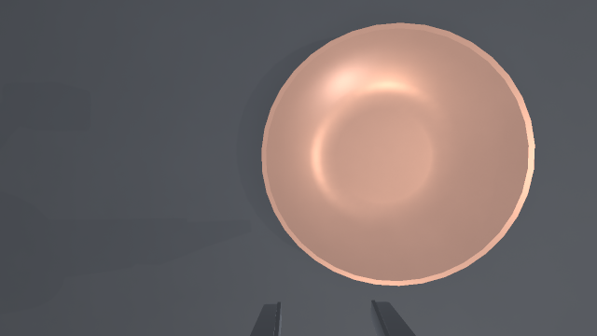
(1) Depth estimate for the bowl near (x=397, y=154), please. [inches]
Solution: The image puts the bowl near (x=397, y=154) at a depth of 8.0 in.
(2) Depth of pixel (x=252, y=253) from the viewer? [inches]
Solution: From where the picture was taken, pixel (x=252, y=253) is about 9.2 in away.
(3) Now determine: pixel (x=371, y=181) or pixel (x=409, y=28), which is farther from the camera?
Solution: Depth comparison of pixel (x=371, y=181) and pixel (x=409, y=28): the farther is pixel (x=371, y=181).
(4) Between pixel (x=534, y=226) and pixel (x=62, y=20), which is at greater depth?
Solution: Depth comparison of pixel (x=534, y=226) and pixel (x=62, y=20): the farther is pixel (x=62, y=20).
